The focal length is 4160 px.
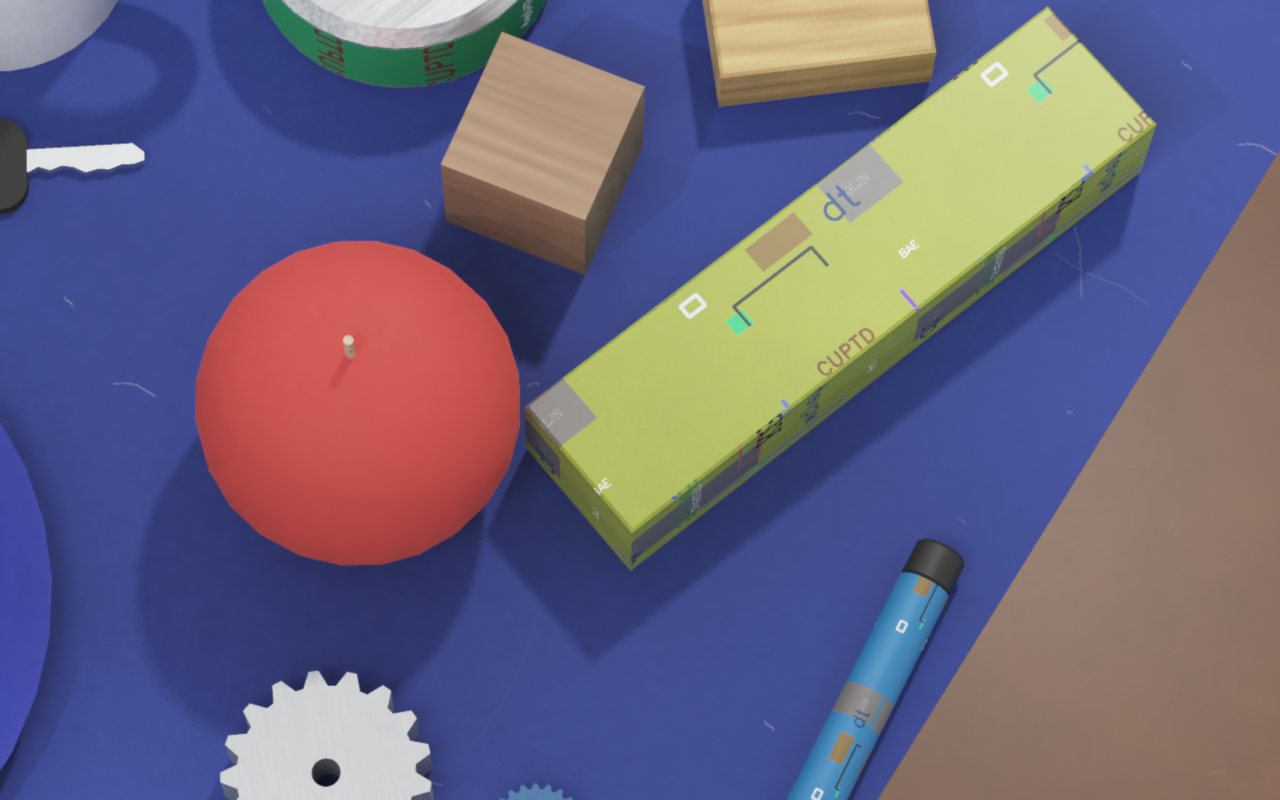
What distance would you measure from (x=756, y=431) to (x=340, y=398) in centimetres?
11.3

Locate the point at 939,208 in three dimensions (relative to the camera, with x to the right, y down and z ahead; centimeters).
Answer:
(7.9, -5.0, 109.6)

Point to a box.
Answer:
(837,287)

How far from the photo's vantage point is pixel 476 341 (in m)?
1.051

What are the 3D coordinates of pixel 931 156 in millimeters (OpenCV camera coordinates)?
(77, -64, 1100)

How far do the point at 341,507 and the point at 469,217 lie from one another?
0.375 feet

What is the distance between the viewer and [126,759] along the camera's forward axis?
3.549 ft

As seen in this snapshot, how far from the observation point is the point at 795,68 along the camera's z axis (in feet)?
3.688

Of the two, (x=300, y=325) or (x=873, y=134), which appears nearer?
(x=300, y=325)

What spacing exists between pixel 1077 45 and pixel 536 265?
15.7 cm

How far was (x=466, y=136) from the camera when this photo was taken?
109.5 cm

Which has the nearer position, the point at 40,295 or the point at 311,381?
the point at 311,381

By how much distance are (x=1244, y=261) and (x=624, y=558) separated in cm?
84.9

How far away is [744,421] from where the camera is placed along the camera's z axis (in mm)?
1076

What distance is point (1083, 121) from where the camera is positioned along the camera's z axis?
3.622 ft

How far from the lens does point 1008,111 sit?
3.624 ft

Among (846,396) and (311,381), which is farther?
(846,396)

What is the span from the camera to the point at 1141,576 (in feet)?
6.042
